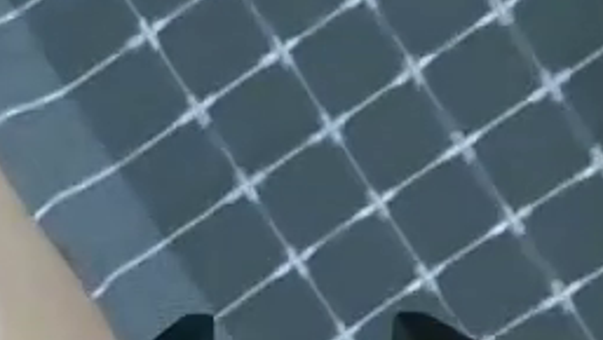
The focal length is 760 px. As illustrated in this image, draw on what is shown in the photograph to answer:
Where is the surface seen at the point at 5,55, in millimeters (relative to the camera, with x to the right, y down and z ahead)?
(-97, -38, 246)

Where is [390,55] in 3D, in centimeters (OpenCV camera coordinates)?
(2.9, -3.8, 26.2)

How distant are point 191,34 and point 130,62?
0.02 metres

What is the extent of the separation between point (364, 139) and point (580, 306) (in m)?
0.09

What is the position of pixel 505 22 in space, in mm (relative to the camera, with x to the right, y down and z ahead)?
(67, -49, 266)

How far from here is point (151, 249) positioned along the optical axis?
24.8 centimetres

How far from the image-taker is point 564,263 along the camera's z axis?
258mm

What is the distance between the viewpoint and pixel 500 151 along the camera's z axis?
26.1 centimetres

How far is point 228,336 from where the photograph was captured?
0.25 metres

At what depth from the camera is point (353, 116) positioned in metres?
0.26

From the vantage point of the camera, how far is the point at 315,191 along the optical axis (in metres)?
0.26

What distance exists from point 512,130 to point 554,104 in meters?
0.02

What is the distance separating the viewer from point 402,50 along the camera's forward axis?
262mm

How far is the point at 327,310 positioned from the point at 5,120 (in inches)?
4.86

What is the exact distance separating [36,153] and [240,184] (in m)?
0.07

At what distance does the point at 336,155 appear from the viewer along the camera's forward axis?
25.8cm

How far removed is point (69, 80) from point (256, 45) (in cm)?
6.3

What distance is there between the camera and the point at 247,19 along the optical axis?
0.26m
